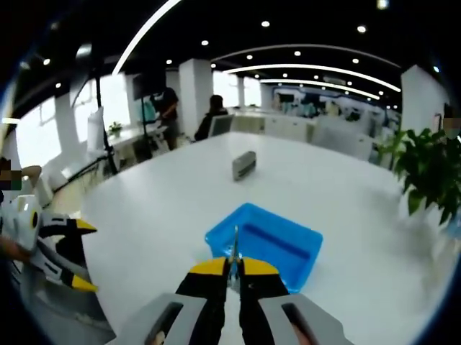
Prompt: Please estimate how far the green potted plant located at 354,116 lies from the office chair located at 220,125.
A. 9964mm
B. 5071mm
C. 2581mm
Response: B.

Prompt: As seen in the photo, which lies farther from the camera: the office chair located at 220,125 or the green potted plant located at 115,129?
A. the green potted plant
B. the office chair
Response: A.

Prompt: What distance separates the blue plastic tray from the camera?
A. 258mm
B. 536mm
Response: A.

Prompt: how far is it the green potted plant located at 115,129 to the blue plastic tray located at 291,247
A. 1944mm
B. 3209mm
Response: B.

